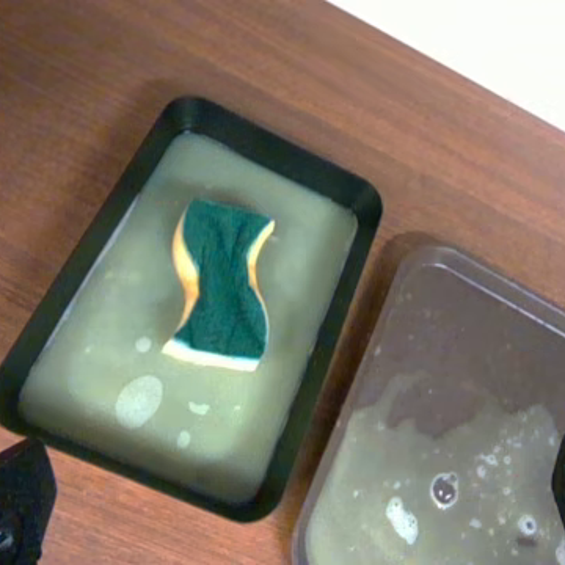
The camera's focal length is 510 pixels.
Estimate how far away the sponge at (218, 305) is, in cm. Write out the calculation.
Actual span ≈ 11.6 cm
Edge pixels: (213, 365), (227, 205)
Span in pixels = √((227 - 213)² + (365 - 205)²) = 161 px
Depth = focal length · actual span / span in pixels = 510 · 11.6 / 161 = 36.7 cm
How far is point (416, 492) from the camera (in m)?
0.383
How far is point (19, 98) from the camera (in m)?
0.398
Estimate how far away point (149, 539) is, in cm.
32.5
